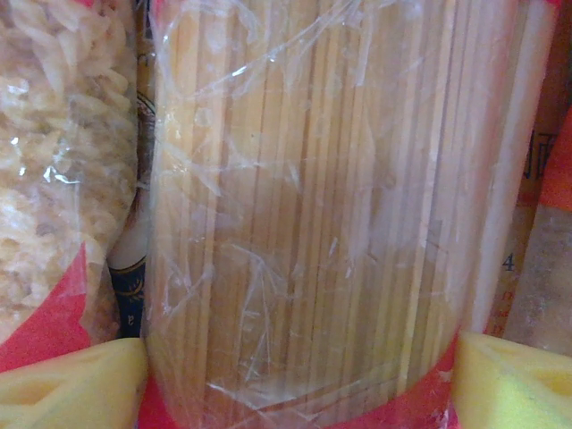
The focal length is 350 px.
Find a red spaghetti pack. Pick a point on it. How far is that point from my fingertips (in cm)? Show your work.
Where the fingertips would meet: pixel (295, 351), depth: about 9.3 cm
Red spaghetti pack: pixel (331, 223), depth: about 7.9 cm
Ahead = object depth - fingertip depth = 7.9 - 9.3 = -1.4 cm
Right of the fingertips: about 0.8 cm
Down from the fingertips: about -3.4 cm
Total distance = sqrt(ahead^2 + right^2 + down^2) = sqrt((-1.4)^2 + 0.8^2 + (-3.4)^2) = 3.8 cm
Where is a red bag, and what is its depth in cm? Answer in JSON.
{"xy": [54, 161], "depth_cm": 8.5}
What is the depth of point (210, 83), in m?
0.08
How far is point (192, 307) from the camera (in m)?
0.08
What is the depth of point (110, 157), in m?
0.10
